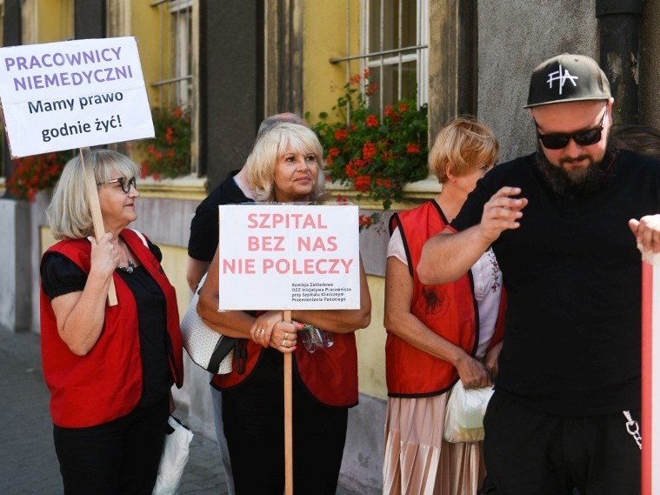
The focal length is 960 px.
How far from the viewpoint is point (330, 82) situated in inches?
253

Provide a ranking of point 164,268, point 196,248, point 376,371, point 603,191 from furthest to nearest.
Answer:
1. point 164,268
2. point 376,371
3. point 196,248
4. point 603,191

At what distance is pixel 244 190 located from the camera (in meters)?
4.01

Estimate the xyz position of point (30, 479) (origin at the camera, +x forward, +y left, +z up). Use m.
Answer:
(5.82, 1.82, -1.41)

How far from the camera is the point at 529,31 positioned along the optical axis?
435 centimetres

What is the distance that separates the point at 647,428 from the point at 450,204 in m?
1.50

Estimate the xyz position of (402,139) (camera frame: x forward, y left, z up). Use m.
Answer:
(5.32, -0.40, 0.60)

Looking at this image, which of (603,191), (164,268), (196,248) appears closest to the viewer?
(603,191)

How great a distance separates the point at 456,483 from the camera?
3.66 metres

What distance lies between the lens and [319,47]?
6.34 meters

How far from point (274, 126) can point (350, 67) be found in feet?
8.83

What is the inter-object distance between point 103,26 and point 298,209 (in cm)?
657

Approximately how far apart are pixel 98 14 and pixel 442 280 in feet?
24.3

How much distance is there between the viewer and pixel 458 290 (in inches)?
142

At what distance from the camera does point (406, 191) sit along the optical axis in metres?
5.17

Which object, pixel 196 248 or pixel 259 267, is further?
pixel 196 248

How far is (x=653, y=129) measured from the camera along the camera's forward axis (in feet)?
10.3

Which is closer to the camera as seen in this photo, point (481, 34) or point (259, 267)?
point (259, 267)

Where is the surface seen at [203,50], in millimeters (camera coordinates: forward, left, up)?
(7481, 985, 1535)

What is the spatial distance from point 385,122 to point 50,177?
6051 mm

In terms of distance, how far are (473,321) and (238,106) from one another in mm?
3733

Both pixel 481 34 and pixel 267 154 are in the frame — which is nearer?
pixel 267 154

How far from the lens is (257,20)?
6.64 meters
